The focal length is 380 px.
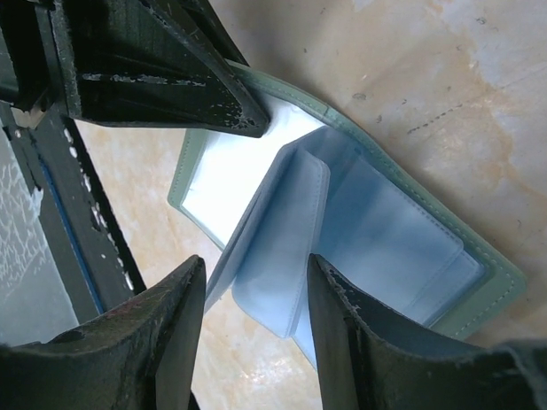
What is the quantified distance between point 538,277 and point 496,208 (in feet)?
0.09

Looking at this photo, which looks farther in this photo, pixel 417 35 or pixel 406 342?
pixel 417 35

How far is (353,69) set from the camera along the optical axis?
0.16 meters

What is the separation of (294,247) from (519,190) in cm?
8.1

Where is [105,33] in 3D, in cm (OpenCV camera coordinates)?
(-6.0, -6.1, 13.5)

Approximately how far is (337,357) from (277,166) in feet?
0.24

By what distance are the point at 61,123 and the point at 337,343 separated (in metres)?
0.34

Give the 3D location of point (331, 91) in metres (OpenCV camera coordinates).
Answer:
(0.025, -0.050, 0.169)

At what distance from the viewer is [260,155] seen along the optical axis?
0.18m

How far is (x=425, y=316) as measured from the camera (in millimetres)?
149

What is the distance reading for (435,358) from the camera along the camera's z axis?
0.04 m

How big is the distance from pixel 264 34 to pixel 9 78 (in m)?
0.11

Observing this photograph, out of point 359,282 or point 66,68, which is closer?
point 66,68

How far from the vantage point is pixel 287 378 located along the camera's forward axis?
0.22 meters

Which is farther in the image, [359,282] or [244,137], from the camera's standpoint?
[244,137]

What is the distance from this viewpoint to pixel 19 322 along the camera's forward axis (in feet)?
1.64

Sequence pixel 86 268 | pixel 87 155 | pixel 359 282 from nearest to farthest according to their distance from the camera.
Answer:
pixel 359 282, pixel 87 155, pixel 86 268

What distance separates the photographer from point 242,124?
0.17 metres

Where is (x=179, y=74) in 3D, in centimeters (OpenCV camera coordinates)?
(-3.6, -5.0, 14.7)

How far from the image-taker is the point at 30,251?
42.9 centimetres

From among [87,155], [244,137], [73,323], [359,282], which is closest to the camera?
[359,282]

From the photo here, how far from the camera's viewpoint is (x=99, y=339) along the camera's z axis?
0.07 meters

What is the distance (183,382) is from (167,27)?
0.375 feet
